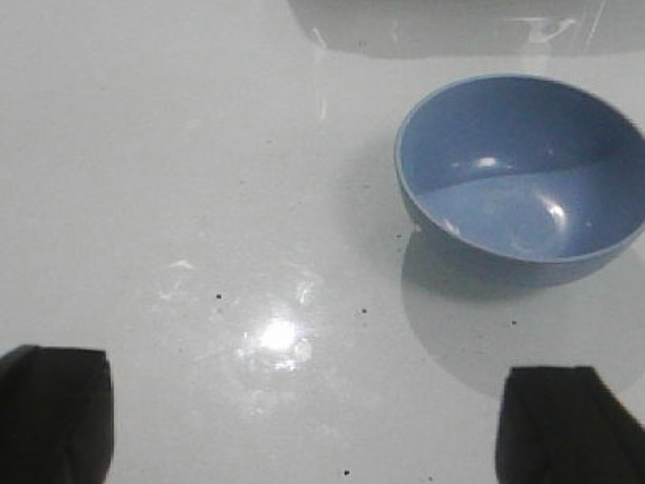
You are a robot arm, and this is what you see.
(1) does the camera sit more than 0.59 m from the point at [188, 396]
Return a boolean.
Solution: false
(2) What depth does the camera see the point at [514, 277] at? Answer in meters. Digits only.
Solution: 0.380
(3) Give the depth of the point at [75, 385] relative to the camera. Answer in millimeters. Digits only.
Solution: 102
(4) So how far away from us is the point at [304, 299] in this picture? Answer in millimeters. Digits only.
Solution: 417
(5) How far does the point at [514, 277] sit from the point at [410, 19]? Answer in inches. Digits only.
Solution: 10.4
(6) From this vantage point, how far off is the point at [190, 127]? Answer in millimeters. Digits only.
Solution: 500
